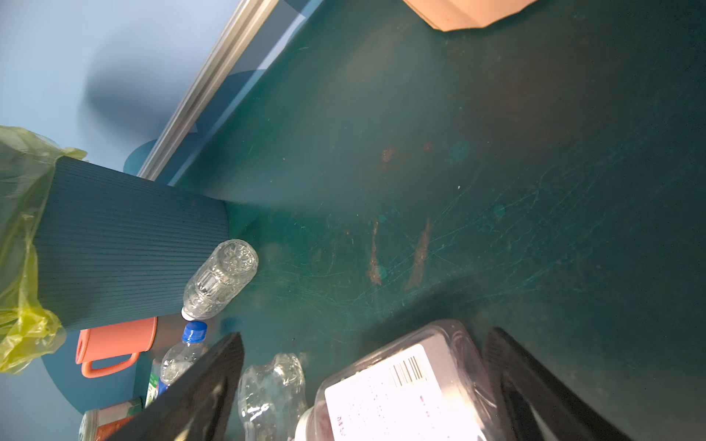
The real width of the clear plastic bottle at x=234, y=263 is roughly 5.8cm.
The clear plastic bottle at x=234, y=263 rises 6.1cm from the floor.
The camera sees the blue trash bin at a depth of 31.0cm.
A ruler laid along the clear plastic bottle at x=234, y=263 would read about 14.1cm.
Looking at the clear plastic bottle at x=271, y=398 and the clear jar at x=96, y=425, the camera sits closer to the clear plastic bottle.
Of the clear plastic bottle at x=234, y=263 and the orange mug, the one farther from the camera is the orange mug.
